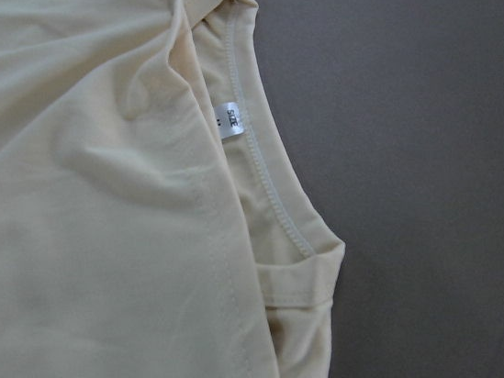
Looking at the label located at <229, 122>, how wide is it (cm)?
1.2 cm
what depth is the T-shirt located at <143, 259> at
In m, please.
0.188 m
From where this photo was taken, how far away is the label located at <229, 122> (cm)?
21.4 cm
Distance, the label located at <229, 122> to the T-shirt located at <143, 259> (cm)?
8.0 cm
